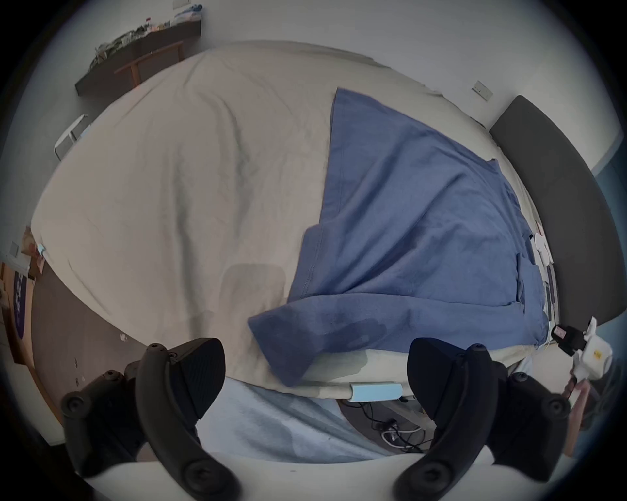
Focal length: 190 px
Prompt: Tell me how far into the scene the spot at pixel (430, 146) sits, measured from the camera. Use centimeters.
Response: That's 31.2cm.

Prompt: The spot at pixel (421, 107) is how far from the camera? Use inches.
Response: About 17.4in.

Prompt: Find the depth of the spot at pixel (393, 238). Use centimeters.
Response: Estimated at 19.4cm.

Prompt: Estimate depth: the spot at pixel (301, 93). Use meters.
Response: 0.285m from the camera.

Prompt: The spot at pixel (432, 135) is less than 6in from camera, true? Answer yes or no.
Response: No.

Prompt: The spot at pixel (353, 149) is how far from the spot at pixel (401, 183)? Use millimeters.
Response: I get 84mm.

